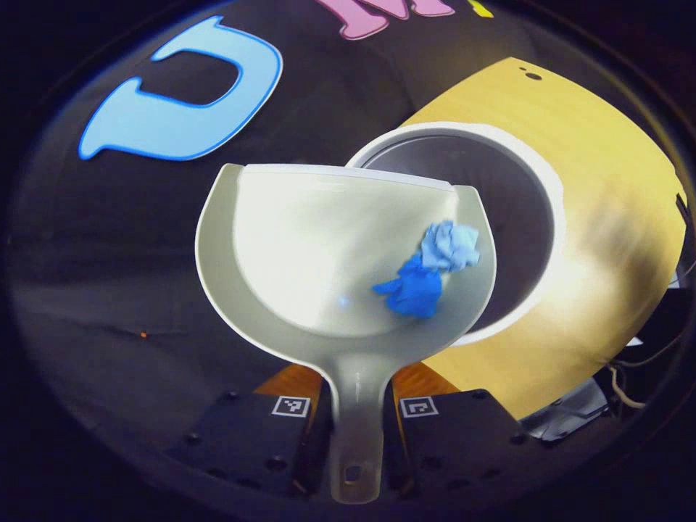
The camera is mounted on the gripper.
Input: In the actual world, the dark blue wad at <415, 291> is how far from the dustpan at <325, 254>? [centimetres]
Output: 6.8 centimeters.
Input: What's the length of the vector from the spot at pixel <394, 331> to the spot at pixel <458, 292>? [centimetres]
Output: 5.5 centimeters.
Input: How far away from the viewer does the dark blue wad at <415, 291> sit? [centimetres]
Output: 15.0 centimeters.
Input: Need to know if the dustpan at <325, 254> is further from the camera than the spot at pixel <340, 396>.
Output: Yep.
